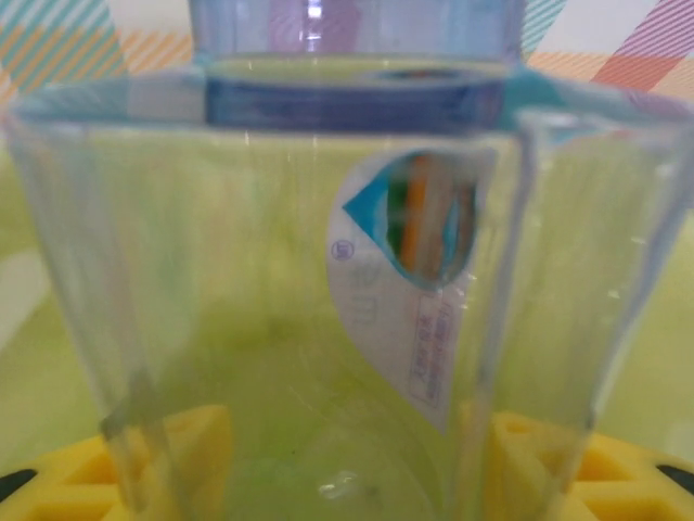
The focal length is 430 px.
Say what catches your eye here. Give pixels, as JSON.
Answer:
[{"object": "clear plastic bottle", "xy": [326, 272]}]

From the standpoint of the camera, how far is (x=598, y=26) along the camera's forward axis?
373 millimetres

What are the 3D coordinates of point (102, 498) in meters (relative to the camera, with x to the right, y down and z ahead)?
(-0.032, 0.032, 0.057)

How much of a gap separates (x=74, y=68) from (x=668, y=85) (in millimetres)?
580

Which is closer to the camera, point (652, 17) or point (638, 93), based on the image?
point (652, 17)

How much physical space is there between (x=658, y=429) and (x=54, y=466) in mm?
183

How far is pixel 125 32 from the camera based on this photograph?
0.31m

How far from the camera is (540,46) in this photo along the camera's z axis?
1.254 ft

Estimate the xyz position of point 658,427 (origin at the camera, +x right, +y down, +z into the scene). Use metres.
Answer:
(0.115, 0.060, 0.152)

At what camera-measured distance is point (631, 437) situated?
0.530 ft

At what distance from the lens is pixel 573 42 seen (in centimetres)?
38.5

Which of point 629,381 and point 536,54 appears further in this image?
point 536,54

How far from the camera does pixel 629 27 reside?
1.245 ft

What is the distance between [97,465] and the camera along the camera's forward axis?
66 millimetres

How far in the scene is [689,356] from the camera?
0.475 feet

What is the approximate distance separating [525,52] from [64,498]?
1.464 feet

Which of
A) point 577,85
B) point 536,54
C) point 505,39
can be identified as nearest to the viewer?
point 505,39

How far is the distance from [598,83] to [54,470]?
533 millimetres
